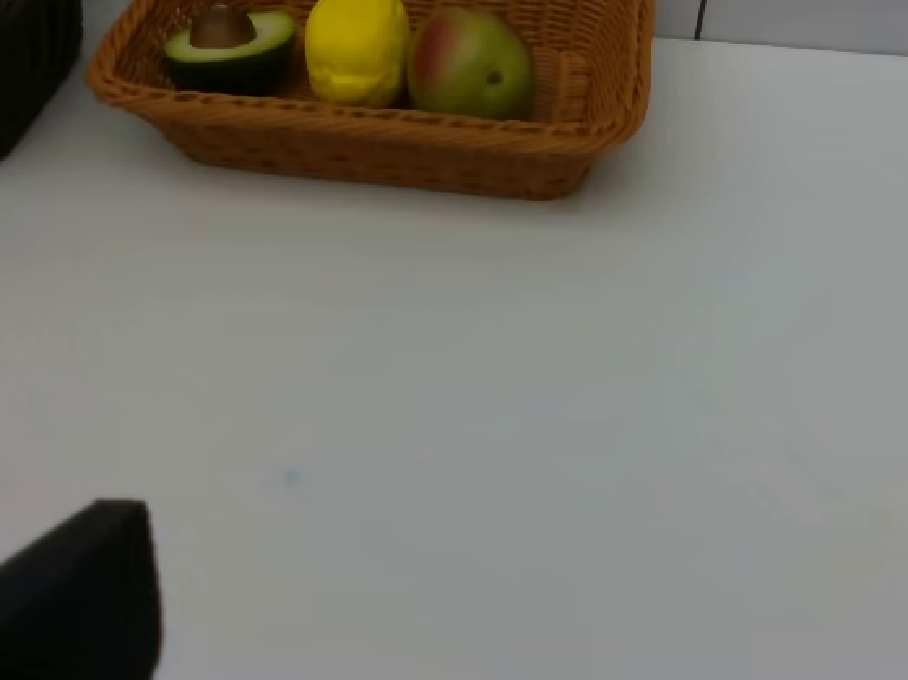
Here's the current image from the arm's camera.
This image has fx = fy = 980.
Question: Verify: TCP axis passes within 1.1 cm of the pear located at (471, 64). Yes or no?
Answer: No

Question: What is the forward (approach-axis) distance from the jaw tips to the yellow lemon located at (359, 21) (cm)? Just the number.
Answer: 43.6

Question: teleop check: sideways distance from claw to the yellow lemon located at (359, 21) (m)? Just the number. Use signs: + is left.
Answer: +0.086

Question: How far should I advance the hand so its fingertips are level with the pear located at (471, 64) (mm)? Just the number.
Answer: 402

